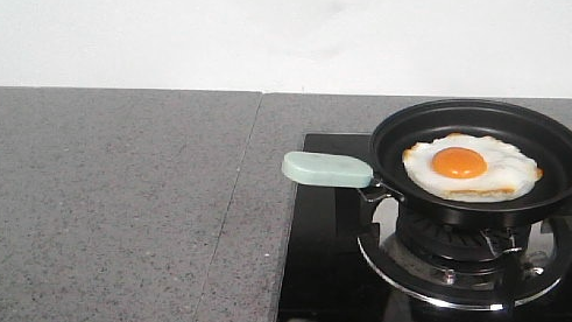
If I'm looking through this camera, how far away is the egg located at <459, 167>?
43.5 centimetres from the camera.
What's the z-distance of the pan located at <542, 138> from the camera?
I'd say 46.5 centimetres.
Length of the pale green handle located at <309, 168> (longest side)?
It comes to about 6.1 centimetres.
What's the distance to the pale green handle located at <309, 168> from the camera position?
The depth is 36.1 centimetres.
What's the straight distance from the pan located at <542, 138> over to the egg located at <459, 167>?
It comes to 8.2 centimetres.
